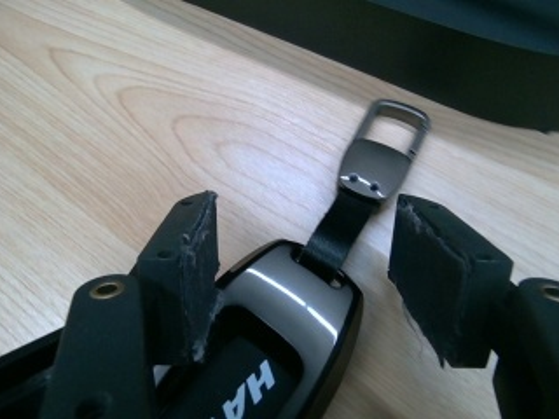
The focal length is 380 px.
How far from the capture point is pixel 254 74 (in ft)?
0.49

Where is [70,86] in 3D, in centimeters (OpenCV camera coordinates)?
(-8.6, -5.1, 15.5)

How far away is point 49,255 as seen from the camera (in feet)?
0.40

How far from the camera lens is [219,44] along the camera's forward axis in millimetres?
159

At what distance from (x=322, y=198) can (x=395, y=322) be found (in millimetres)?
44

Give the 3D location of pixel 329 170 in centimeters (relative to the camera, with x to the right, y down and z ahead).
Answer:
(1.7, -1.3, 12.9)

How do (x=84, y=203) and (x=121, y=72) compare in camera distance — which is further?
(x=121, y=72)

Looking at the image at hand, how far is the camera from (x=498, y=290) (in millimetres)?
68

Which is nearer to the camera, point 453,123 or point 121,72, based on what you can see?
point 453,123

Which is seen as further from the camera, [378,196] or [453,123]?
[453,123]

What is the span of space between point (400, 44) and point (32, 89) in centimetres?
14.6

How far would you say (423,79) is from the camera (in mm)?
132

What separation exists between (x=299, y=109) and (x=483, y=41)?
6.1 centimetres

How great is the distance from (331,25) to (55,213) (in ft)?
0.38

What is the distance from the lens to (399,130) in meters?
0.13

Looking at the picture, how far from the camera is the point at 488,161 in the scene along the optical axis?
127 millimetres

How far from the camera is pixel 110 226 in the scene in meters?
0.12

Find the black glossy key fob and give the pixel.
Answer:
(289, 332)
